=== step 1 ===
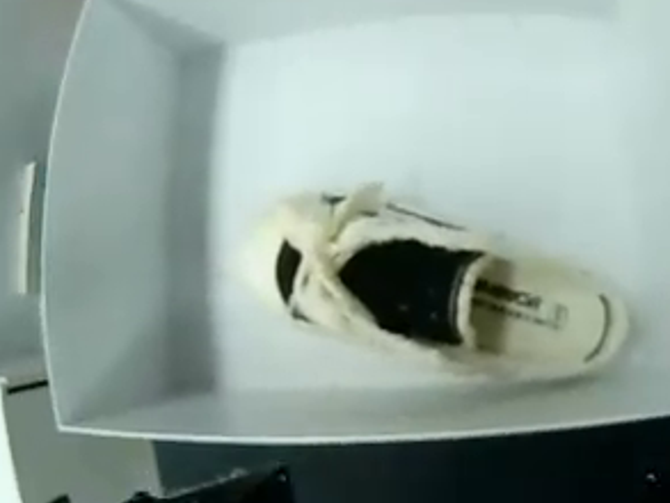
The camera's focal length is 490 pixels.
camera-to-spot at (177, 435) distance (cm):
23.8
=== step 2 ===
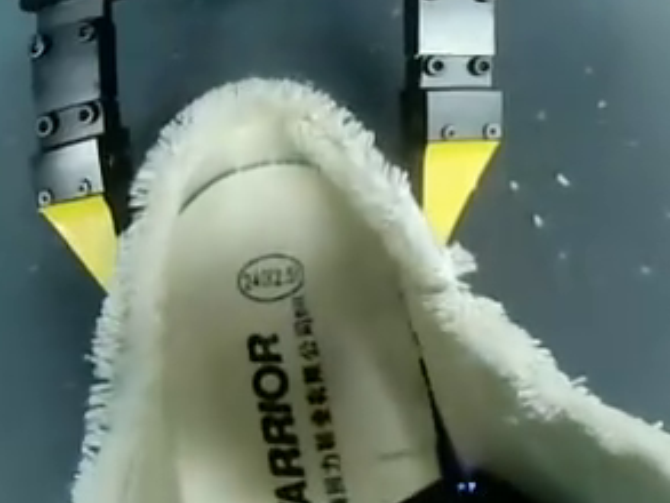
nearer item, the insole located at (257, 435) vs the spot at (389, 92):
insole located at (257, 435)
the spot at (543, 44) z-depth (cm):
18.0
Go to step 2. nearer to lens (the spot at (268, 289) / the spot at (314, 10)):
spot at (268, 289)
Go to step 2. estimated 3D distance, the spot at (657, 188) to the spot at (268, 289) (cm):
15.5
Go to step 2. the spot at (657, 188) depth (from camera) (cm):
16.3
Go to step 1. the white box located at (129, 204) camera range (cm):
34.9
